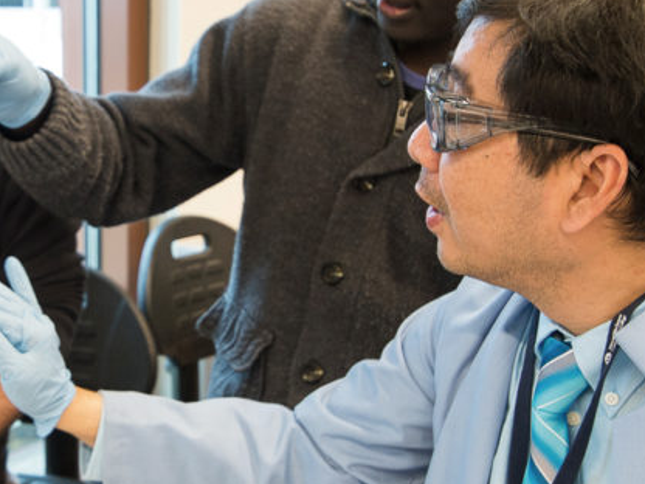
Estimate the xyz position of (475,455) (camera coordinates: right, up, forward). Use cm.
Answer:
(17, -24, 111)

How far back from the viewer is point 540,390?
3.59ft

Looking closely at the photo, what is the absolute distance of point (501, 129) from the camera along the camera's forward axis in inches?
38.4

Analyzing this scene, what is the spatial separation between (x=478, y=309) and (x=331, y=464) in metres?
0.28

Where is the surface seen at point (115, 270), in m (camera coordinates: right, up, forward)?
(-0.58, -0.08, 2.65)

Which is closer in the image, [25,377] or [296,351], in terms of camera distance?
[25,377]

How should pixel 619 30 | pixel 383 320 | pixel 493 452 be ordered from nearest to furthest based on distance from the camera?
pixel 619 30 → pixel 493 452 → pixel 383 320

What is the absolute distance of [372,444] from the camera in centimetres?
125

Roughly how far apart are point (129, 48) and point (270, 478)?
151 centimetres

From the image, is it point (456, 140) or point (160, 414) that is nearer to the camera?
point (456, 140)

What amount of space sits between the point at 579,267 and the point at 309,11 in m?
0.67

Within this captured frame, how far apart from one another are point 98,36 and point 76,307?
117 cm

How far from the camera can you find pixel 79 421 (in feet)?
3.86

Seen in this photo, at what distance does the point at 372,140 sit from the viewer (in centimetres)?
142

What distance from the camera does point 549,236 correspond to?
1007 mm

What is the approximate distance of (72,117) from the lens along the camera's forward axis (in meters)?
1.36

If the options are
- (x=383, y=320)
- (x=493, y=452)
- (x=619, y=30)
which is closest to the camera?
(x=619, y=30)

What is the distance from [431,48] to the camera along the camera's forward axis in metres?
1.43

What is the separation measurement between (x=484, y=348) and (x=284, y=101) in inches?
20.8

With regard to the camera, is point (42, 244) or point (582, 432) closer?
point (582, 432)

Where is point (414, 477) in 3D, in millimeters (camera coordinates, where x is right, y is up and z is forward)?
(117, -303, 1283)

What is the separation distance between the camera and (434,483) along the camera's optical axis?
1.16 m

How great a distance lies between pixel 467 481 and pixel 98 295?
114 cm
